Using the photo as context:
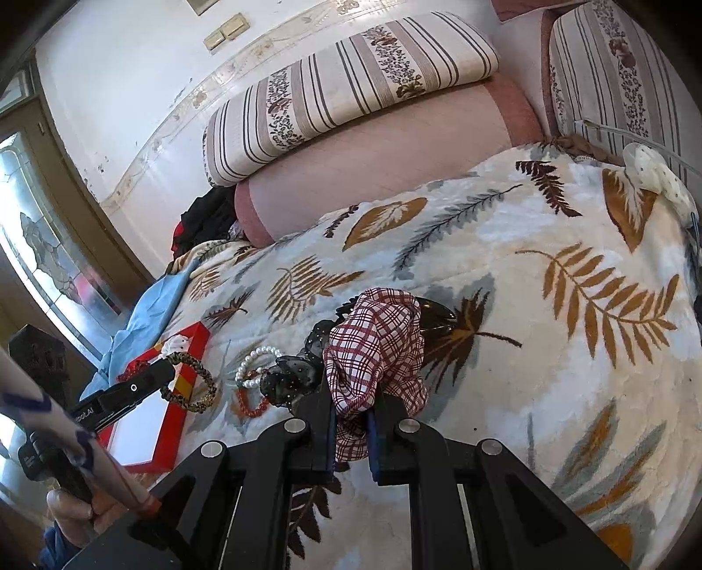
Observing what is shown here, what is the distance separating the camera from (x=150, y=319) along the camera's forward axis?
2.114ft

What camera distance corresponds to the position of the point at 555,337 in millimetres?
159

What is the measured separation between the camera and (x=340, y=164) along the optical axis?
530 mm

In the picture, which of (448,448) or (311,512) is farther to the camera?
(311,512)

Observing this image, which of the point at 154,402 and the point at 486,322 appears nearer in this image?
the point at 486,322

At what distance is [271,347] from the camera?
316 mm

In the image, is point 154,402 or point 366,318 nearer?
point 366,318

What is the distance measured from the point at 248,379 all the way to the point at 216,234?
0.623 m

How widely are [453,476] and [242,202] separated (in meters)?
0.738

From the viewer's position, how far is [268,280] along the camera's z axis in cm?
46.4

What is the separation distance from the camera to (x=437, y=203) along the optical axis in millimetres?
388

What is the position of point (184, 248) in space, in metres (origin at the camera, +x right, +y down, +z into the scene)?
(-0.590, -0.197, 0.841)

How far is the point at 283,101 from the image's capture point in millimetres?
469

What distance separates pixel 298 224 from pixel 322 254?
0.773 feet

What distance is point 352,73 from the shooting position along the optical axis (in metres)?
0.405

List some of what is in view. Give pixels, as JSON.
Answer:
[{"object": "patterned glass door", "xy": [40, 245]}]

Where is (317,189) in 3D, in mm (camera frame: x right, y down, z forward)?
(-65, -257, 569)

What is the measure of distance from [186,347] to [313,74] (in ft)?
2.063
